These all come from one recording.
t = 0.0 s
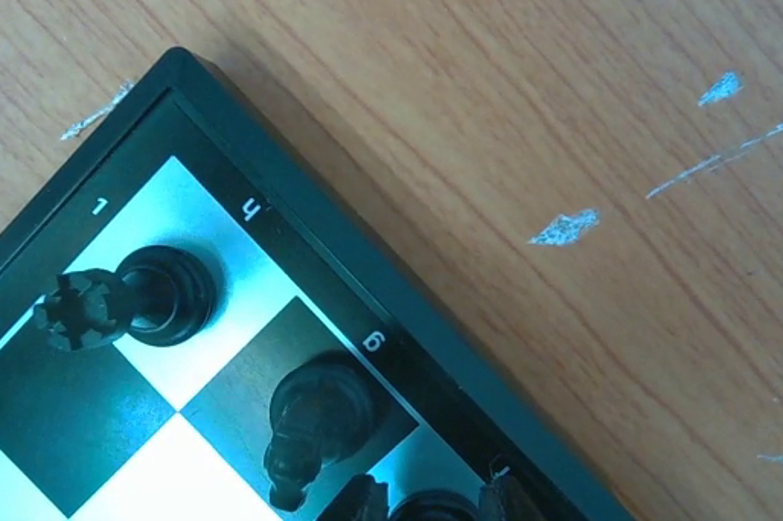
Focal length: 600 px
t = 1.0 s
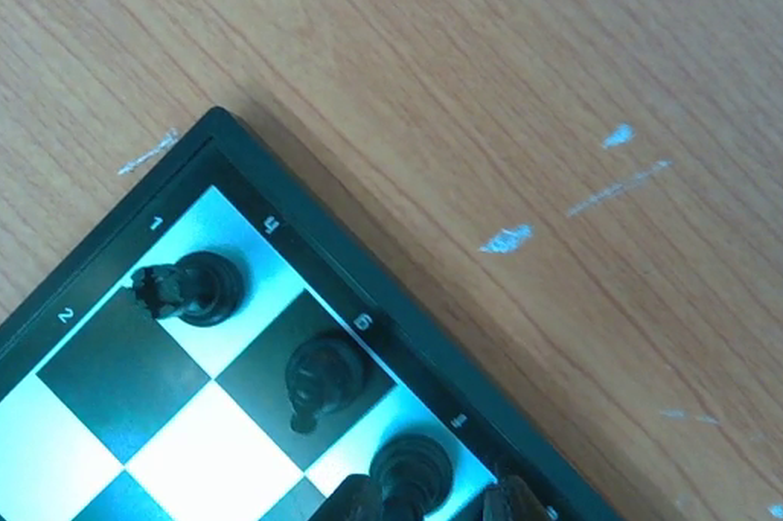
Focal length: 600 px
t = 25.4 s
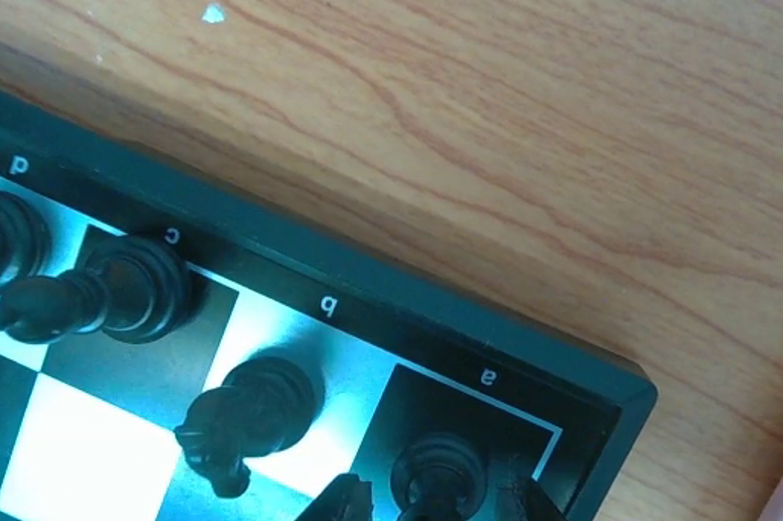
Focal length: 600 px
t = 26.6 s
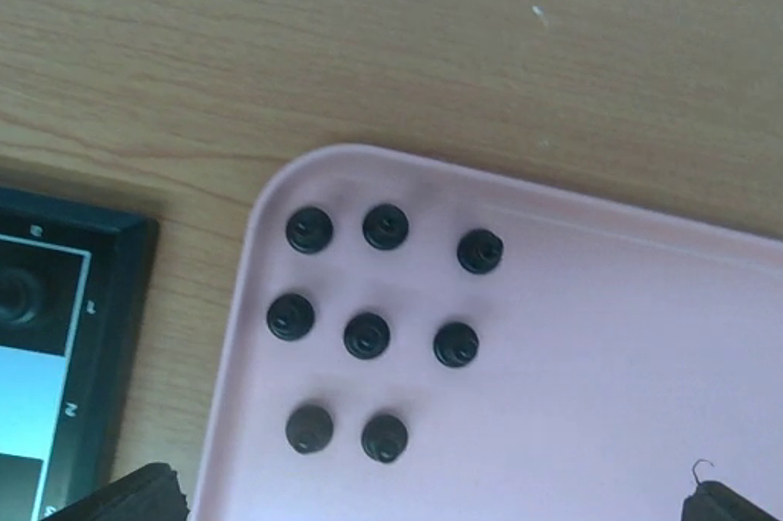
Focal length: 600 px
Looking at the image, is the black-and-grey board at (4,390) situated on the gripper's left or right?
left
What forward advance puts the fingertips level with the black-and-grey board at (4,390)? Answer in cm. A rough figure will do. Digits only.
7
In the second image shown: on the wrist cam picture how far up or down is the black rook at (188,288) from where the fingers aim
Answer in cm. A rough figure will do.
up by 2
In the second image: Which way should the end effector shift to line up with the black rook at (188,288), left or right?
left
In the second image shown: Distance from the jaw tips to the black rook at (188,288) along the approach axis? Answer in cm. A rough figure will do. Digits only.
4
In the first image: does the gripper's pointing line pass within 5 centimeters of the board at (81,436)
nope
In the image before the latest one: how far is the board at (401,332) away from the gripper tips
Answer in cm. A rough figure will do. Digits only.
3
